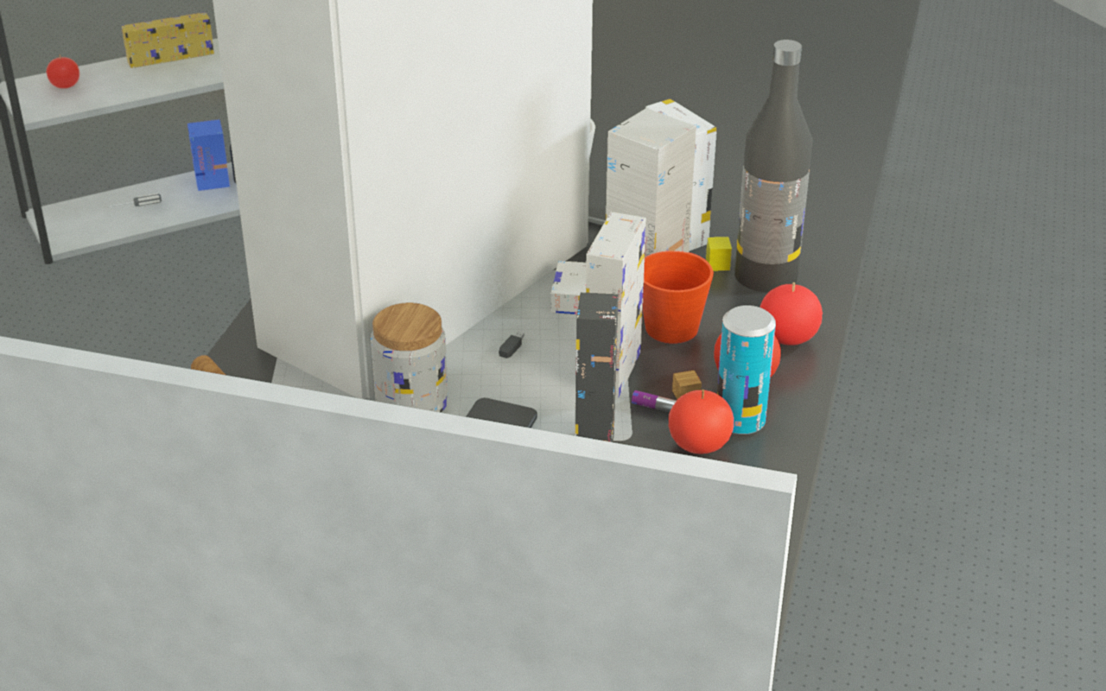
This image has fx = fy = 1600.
the cup seen at <674, 294> depth from viewpoint = 1.77 metres
the point at <284, 147> depth value = 1.61 metres
the box seen at <653, 177> vs the point at <536, 586> depth delta = 0.61 metres
farther one between the point at <898, 629> and the plug seen at <511, 345> = The point at <898, 629>
